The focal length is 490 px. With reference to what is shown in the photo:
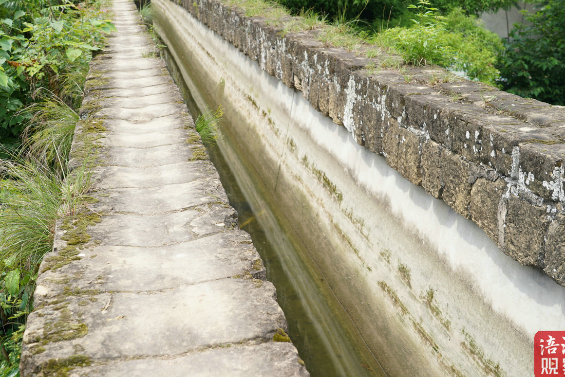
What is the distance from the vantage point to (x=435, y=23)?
393cm

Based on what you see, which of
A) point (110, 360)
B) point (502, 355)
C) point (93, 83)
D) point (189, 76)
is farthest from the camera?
point (189, 76)

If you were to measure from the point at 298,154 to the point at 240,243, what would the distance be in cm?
259

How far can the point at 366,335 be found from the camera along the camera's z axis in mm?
3531

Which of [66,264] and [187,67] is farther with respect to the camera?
[187,67]

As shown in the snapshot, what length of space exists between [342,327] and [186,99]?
20.6ft

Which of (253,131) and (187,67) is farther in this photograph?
(187,67)

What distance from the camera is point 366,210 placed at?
12.1 feet

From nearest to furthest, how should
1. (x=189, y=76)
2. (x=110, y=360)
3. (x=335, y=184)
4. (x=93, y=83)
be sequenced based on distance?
(x=110, y=360)
(x=335, y=184)
(x=93, y=83)
(x=189, y=76)

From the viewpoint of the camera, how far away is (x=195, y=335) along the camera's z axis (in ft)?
6.53

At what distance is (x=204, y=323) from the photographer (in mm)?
2058

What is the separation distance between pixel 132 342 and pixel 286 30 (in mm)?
4091

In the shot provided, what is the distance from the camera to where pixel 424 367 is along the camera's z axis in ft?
9.58

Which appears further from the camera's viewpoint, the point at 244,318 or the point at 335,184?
the point at 335,184

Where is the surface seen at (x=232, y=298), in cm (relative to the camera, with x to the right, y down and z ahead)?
(-22, 50, 222)

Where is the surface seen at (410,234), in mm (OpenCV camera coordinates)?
(821, 296, 3121)

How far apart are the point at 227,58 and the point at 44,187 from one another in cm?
556

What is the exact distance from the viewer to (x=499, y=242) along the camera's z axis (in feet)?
7.24

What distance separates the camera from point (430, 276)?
290 centimetres

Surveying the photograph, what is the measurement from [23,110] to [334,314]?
3538 mm

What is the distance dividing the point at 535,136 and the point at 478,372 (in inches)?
48.1

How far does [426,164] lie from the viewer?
276 cm

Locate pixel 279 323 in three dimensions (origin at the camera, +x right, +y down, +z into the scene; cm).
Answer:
(-1, 58, 209)
